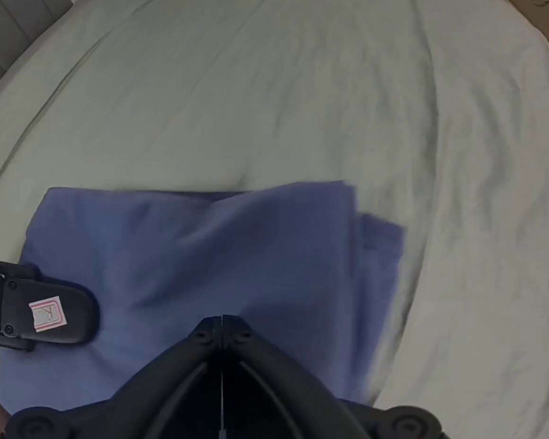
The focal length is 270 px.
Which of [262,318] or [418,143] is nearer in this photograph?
[262,318]

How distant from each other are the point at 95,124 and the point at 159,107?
82mm

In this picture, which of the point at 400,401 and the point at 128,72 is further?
the point at 128,72

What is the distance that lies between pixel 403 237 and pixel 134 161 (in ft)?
0.70

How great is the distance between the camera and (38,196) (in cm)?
19.9

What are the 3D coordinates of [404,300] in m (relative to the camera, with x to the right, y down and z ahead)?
(0.080, 0.048, 0.147)

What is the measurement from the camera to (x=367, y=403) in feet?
0.41

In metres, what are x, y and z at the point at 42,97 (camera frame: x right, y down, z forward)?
(-0.365, -0.201, 0.286)

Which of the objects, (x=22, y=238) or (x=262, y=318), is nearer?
(x=262, y=318)

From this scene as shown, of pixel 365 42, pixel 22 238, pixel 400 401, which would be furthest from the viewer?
pixel 365 42

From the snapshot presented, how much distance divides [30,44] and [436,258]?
1.15 metres

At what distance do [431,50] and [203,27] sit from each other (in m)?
0.28

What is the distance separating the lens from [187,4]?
334 mm

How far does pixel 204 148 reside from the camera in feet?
0.66

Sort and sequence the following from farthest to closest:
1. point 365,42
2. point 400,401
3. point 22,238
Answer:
1. point 365,42
2. point 22,238
3. point 400,401

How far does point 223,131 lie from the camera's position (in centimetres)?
20.5

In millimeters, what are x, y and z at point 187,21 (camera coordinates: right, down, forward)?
(-111, -285, 300)

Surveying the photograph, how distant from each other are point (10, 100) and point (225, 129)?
52.9 centimetres

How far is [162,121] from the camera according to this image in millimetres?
218

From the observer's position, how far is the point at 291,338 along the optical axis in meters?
0.13

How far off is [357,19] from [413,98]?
5.90 inches

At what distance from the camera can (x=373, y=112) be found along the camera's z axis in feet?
0.66

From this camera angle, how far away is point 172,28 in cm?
29.9
